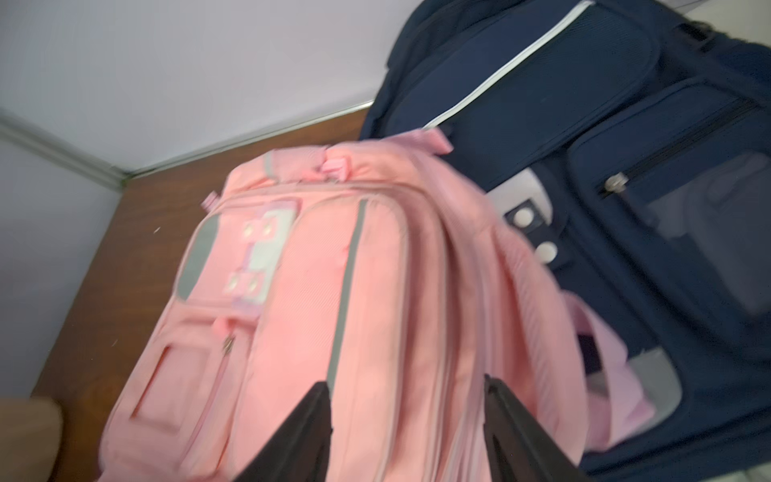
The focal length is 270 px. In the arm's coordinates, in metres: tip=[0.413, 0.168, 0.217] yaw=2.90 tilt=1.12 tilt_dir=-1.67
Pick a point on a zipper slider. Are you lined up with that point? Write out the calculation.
Zipper slider: at (617, 183)
Where the gripper would land if lowered straight down: (419, 415)
Error right in the image: about 0.168 m
Error up in the image: about 0.152 m
Image right, in the arm's axes = (cos(yaw), sin(yaw)) = (cos(2.90), sin(2.90)) = (-0.971, 0.239)
Image up, in the arm's axes = (-sin(yaw), cos(yaw)) = (-0.239, -0.971)
Move = error right * image right + error up * image up = 0.168 * (-0.971, 0.239) + 0.152 * (-0.239, -0.971) = (-0.199, -0.107) m
Goal = tip + move = (0.413, 0.168) + (-0.199, -0.107) = (0.214, 0.061) m
Distance to move = sqrt((-0.199)^2 + (-0.107)^2) = 0.226 m
Lined up (within 0.02 m)? 0.226 >= 0.02, so no
